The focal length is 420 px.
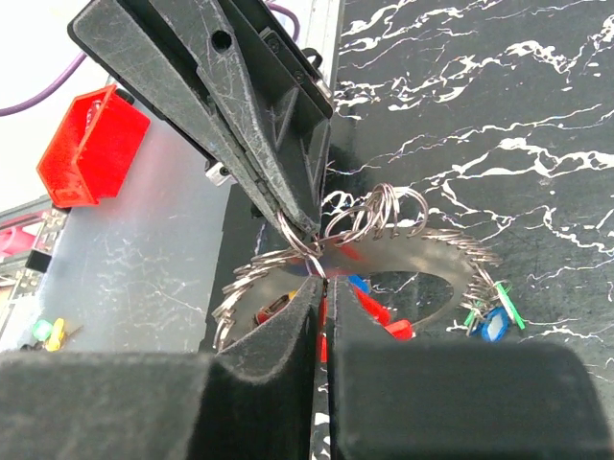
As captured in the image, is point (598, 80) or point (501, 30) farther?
point (501, 30)

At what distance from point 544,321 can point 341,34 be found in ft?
1.40

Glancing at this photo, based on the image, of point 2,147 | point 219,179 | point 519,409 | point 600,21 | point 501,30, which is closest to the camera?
point 519,409

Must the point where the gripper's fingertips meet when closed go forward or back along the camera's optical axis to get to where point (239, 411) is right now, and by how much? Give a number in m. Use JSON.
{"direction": "back", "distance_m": 0.101}

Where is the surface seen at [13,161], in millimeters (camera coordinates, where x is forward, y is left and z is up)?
(947, 622, 146)

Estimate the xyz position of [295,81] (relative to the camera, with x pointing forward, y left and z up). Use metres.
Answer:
(0.196, 0.005, 0.069)

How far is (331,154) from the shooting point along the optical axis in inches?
17.53

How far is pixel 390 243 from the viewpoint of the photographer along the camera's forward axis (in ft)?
0.57

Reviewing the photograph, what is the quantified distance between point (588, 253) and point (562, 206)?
4.1 cm

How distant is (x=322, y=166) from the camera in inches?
7.48

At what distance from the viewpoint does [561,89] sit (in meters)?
0.33

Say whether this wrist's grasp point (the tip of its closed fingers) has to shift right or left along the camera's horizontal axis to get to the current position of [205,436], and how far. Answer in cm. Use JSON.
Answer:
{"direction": "left", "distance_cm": 1.6}

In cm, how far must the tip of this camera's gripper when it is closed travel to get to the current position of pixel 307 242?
2.2

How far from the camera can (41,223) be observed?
773 mm

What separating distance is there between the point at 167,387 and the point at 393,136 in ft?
1.31

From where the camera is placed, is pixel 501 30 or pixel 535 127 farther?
pixel 501 30

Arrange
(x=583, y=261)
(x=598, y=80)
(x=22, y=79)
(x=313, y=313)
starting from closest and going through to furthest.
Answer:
(x=313, y=313)
(x=583, y=261)
(x=598, y=80)
(x=22, y=79)

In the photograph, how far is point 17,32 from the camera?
121.0 cm

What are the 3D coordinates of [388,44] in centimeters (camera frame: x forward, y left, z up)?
(47.2, -9.4, 21.3)

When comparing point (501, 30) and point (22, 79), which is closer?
point (501, 30)

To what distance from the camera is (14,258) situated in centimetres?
70.3

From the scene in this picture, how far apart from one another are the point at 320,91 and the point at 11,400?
196 millimetres

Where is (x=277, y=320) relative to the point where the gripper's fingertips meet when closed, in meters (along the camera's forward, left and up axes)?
(-0.050, 0.014, -0.002)

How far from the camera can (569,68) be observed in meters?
0.33

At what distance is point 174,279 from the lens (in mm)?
501

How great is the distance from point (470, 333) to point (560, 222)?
0.10m

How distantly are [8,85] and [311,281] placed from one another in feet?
4.43
